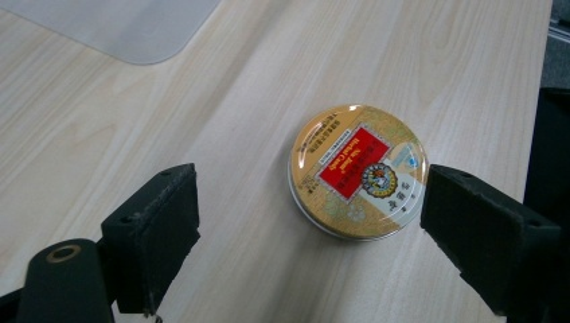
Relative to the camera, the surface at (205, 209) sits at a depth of 0.157 meters.
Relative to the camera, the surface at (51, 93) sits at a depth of 0.180 meters.
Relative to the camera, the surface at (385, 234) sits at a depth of 0.133 meters.
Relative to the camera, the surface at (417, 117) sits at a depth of 0.183 meters.
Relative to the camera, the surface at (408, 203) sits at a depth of 0.138 meters.
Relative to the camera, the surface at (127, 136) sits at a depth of 0.171 meters.
